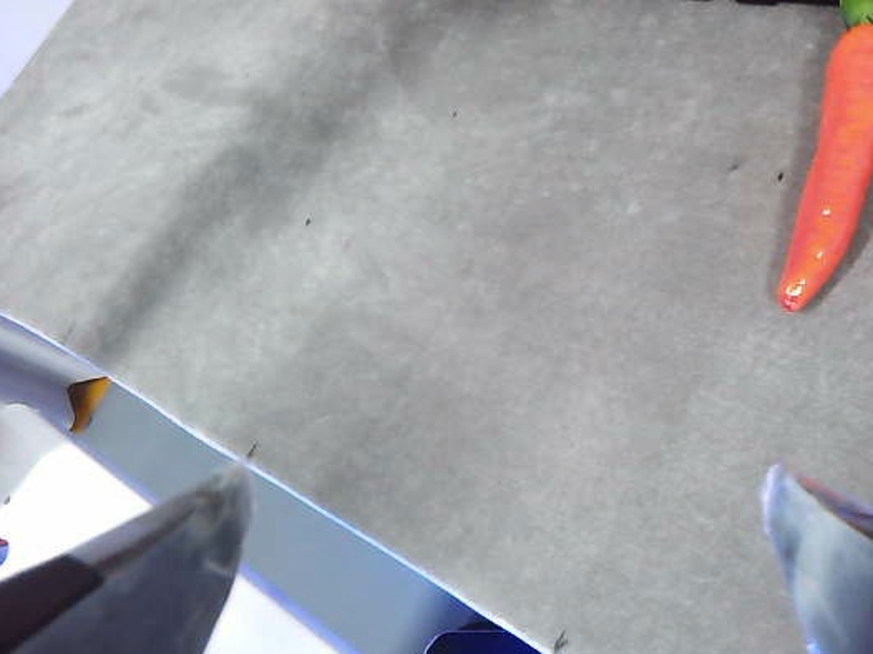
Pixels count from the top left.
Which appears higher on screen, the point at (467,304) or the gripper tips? the point at (467,304)
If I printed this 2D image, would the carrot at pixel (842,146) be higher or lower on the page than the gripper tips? higher
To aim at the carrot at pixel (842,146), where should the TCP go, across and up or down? right 149 mm, then up 32 mm
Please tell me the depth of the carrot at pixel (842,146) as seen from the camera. 340 mm
